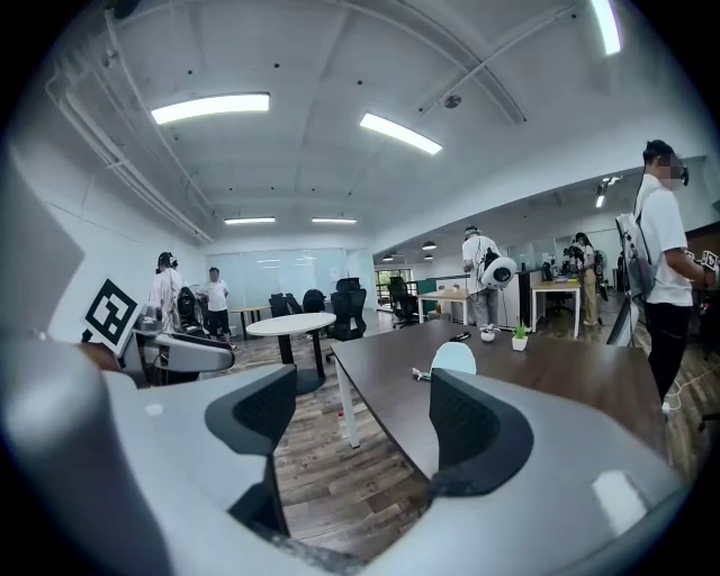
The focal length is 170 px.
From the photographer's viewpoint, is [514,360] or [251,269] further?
[251,269]

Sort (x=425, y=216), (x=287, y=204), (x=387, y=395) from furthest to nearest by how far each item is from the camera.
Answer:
(x=287, y=204) → (x=425, y=216) → (x=387, y=395)

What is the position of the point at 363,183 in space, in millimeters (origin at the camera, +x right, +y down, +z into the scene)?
(15, -2580, 3943)

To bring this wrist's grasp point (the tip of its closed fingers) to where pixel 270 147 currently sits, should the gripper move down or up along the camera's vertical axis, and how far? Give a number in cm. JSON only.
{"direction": "up", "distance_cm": 251.3}

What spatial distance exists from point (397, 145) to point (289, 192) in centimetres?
283.3

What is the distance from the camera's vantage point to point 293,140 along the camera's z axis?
228.0 centimetres

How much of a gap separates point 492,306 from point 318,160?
3930 millimetres

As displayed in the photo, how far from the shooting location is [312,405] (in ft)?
4.38

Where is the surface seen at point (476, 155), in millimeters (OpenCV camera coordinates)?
(1969, -2258, 2199)

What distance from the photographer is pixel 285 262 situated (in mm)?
4672

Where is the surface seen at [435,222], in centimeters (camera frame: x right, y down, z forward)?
(154.8, -134.8, 334.1)

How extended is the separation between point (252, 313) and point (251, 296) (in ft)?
1.76

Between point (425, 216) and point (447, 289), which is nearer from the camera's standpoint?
point (447, 289)

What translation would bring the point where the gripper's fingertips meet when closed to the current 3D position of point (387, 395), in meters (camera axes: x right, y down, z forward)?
(0.075, 0.256, 0.318)

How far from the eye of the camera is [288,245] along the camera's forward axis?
4719 mm

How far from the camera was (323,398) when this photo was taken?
1.43 meters

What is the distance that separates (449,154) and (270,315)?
5.67m

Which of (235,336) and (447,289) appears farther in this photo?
(235,336)

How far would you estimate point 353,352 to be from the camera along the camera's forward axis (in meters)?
0.77

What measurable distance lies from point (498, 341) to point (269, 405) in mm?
879

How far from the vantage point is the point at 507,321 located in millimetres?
2151

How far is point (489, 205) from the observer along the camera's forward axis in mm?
2265

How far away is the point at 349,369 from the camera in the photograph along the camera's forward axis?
1.988 ft

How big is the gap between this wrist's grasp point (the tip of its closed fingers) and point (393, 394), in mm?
419

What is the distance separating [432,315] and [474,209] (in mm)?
2174

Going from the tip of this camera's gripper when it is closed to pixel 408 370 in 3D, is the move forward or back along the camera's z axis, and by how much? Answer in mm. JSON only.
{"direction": "forward", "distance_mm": 441}

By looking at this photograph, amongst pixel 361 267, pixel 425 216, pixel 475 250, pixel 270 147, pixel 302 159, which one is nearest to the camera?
pixel 475 250
